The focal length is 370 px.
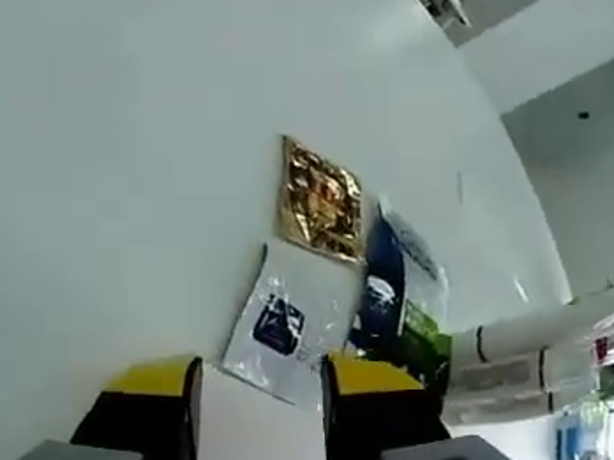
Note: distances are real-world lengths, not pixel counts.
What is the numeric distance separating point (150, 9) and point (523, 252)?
2.246 ft

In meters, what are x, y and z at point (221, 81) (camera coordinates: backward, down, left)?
(-0.174, -0.074, 0.042)

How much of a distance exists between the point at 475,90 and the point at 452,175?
18.29 inches

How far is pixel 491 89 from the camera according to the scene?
7.617 feet

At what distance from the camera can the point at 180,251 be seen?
5.20 inches

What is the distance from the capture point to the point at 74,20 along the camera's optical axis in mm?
117

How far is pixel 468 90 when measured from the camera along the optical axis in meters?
0.67

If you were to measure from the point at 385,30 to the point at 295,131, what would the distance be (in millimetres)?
294

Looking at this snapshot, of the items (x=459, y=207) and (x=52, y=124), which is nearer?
(x=52, y=124)

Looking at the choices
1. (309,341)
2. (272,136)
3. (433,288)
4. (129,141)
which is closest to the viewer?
(129,141)

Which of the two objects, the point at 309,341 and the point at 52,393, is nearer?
the point at 52,393

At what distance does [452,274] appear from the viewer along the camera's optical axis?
1.026 feet

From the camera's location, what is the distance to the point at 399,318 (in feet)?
0.73

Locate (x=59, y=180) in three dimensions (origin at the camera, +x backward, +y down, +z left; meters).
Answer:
(-0.103, -0.015, 0.082)

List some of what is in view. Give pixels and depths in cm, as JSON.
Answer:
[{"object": "gold sachet", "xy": [321, 200], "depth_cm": 20.3}, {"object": "white sachet", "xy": [279, 328], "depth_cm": 15.7}, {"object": "dark blue-green sachet", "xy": [396, 302], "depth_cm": 22.5}]

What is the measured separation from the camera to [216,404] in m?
0.12

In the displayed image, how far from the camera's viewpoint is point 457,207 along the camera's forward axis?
0.37 meters

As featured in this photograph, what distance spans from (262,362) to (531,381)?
0.18 meters
